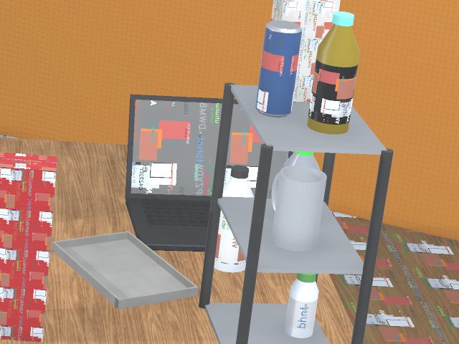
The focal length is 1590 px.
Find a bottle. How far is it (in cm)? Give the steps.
Pixel: (334, 78)
Edge pixels: (326, 133), (344, 11)
Size in the image = √((344 − 326)² + (133 − 11)²) = 123 px
Physical size ≈ 17.6 cm
Depth = focal length × physical size / size in the image = 1590 × 17.6 / 123 = 227.5 cm
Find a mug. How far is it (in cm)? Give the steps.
Pixel: (297, 207)
Edge pixels: (289, 249), (301, 166)
Size in the image = √((301 − 289)² + (249 − 166)²) = 84 px
Physical size ≈ 12.7 cm
Depth = focal length × physical size / size in the image = 1590 × 12.7 / 84 = 240.4 cm
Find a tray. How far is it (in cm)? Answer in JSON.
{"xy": [124, 269], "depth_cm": 266.2}
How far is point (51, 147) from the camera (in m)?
3.168
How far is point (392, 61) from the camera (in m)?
4.612
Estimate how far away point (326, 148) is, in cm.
221.7
